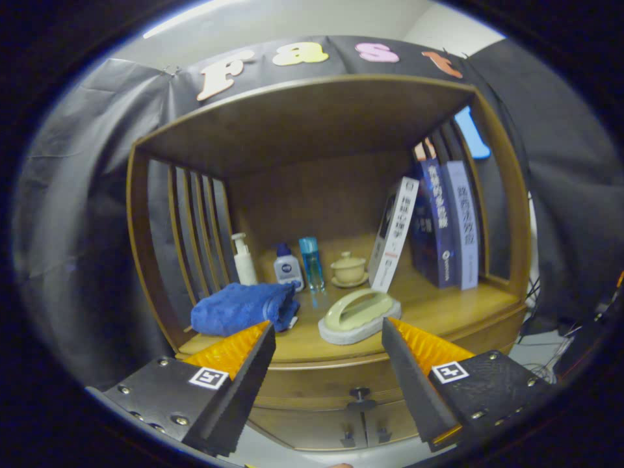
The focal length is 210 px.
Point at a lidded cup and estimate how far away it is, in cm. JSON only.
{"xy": [349, 268], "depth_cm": 44.4}
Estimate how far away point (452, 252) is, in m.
0.333
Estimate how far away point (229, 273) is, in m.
0.470
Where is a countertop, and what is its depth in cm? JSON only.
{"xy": [453, 305], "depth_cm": 27.3}
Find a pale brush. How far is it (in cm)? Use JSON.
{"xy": [360, 314], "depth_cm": 26.8}
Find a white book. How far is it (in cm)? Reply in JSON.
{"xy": [393, 234], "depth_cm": 37.9}
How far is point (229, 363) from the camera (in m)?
0.081
